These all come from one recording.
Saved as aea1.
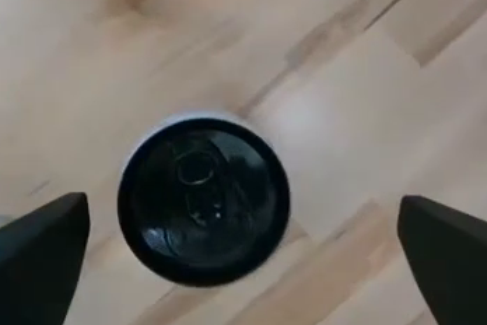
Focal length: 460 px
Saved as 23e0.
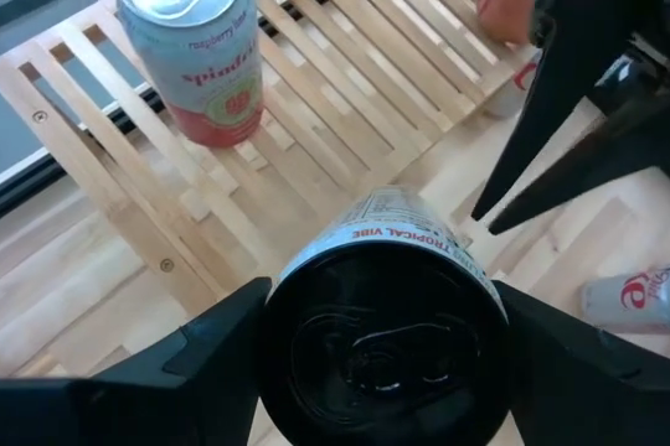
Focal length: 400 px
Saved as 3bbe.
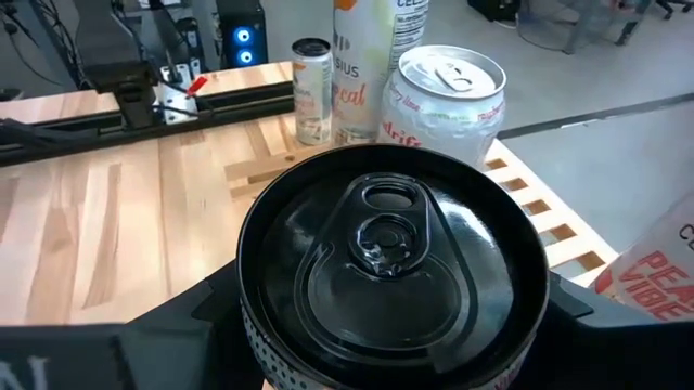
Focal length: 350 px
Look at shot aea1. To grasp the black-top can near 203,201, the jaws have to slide left.
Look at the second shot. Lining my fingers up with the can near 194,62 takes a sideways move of 80 millimeters to the left.
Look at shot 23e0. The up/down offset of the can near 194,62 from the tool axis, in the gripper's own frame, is 64 millimeters up.
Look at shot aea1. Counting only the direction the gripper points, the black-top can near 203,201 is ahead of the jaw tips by 29 millimeters.
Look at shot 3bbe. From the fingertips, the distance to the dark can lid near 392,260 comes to 37 millimeters.
